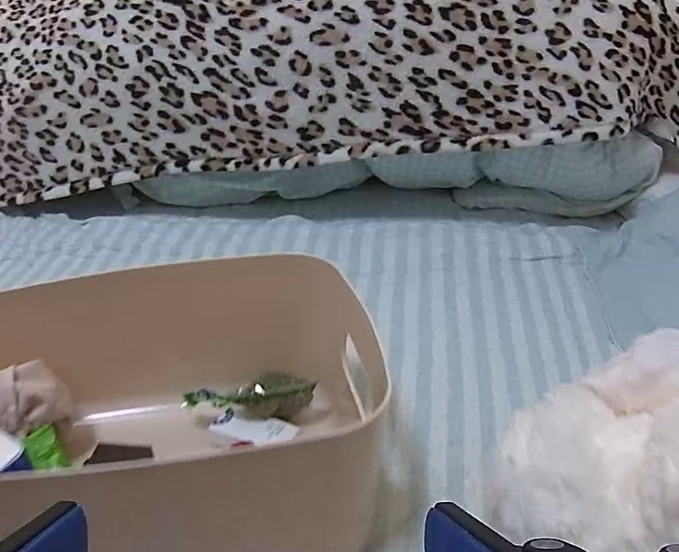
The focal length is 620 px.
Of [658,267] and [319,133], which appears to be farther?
[319,133]

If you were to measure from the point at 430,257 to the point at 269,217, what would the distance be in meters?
0.212

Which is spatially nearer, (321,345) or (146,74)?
(321,345)

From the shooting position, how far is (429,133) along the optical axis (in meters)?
0.694

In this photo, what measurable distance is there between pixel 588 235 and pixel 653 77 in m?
0.218

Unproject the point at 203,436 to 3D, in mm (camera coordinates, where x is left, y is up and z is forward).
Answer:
(97, -114, 427)

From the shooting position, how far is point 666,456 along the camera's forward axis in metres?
0.246

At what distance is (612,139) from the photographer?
2.279ft

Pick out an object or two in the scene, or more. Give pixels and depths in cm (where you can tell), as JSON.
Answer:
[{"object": "green packet", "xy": [44, 446]}, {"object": "fluffy white plush", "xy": [635, 459], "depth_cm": 27.4}]

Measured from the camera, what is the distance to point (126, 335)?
0.433 meters

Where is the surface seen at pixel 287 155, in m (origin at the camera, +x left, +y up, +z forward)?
(0.058, 0.142, 0.718)

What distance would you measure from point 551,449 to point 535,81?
19.37 inches

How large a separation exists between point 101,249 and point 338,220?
0.280 metres

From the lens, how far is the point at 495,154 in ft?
2.373

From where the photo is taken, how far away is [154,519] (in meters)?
0.263

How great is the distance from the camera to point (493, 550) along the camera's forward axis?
103 mm

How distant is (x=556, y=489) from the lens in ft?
0.888

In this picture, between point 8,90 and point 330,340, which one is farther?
point 8,90
